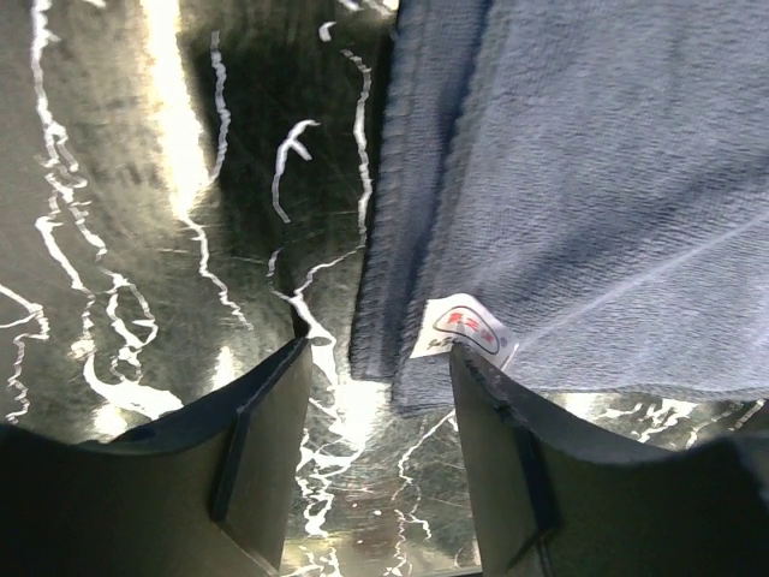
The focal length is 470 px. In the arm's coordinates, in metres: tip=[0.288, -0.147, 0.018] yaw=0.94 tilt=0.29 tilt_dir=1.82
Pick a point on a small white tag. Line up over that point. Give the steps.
Small white tag: at (454, 319)
Where the gripper would land: (377, 342)
Error right in the picture: about 0.025 m
Error up in the picture: about 0.010 m
Picture right, in the arm's axes = (cos(yaw), sin(yaw)) = (cos(0.94), sin(0.94)) = (0.590, 0.808)
Picture up, in the arm's axes = (-sin(yaw), cos(yaw)) = (-0.808, 0.590)
Move = error right * picture right + error up * picture up = 0.025 * (0.590, 0.808) + 0.010 * (-0.808, 0.590) = (0.007, 0.026) m
Target = tip + move = (0.288, -0.147) + (0.007, 0.026) = (0.295, -0.121) m
Length of the move = sqrt(0.007^2 + 0.026^2) = 0.027 m
Lined up before the move (within 0.02 m)? 0.027 >= 0.02, so no
